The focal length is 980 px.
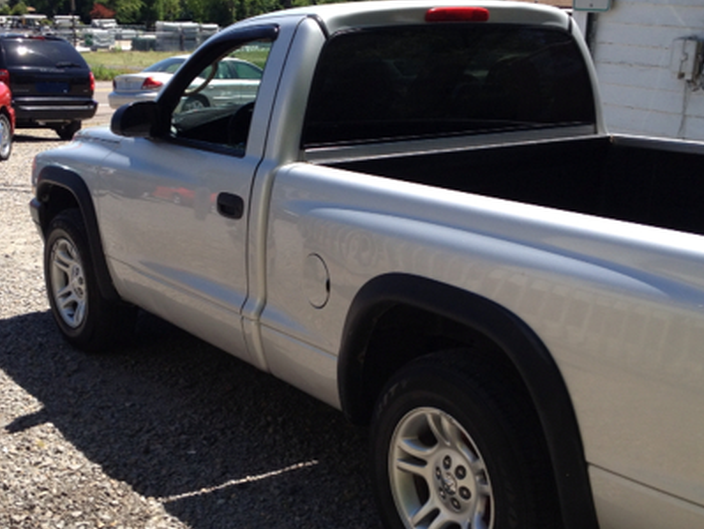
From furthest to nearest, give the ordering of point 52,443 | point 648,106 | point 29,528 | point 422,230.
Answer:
point 648,106, point 52,443, point 29,528, point 422,230

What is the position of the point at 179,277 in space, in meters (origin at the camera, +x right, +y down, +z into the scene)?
(-0.78, 0.06, 4.40)

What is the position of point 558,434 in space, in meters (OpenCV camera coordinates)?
(0.55, 0.46, 2.65)

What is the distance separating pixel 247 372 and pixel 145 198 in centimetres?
119

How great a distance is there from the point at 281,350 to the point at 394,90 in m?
1.18

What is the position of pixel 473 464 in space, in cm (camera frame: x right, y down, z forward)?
(37, 61, 297)

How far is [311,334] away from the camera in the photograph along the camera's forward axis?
3.63m

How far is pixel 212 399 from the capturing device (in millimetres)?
4867

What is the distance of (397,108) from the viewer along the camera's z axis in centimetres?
413

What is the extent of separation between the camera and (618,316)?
8.15 feet

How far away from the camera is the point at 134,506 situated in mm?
3793

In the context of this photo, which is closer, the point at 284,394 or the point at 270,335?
the point at 270,335

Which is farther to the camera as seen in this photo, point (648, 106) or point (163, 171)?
point (648, 106)

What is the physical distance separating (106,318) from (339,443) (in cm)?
164

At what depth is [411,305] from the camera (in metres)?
3.09

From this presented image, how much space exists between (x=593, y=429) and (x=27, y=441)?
9.15ft

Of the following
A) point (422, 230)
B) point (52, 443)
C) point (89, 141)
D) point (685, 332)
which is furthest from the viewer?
point (89, 141)

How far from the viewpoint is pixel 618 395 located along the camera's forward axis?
8.21 ft

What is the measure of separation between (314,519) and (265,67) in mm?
1820

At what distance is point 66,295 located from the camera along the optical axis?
558 cm

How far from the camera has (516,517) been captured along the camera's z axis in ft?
9.14

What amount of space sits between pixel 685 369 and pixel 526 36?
2488 mm

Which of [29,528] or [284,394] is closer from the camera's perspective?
[29,528]
